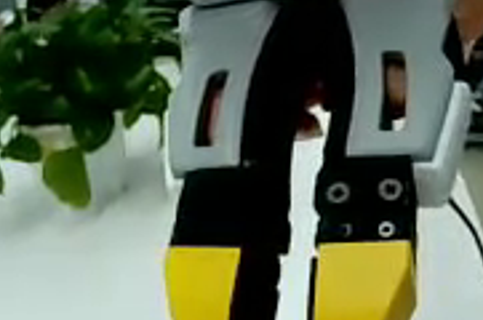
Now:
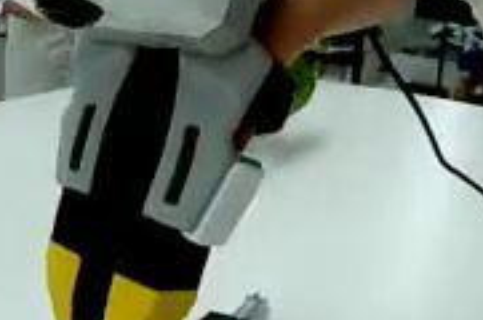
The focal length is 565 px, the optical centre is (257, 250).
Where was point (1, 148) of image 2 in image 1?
out of view
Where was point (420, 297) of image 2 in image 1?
out of view
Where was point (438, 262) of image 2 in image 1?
hidden
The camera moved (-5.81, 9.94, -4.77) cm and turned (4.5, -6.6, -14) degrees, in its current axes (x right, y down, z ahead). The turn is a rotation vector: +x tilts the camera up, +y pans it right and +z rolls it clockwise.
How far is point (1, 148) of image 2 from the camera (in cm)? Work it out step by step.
Match in image 1: out of view, so can't triangulate
Depth by eye ≈ 89.8 cm
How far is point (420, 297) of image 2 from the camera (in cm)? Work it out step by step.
Match in image 1: out of view, so can't triangulate
Depth by eye ≈ 49.9 cm
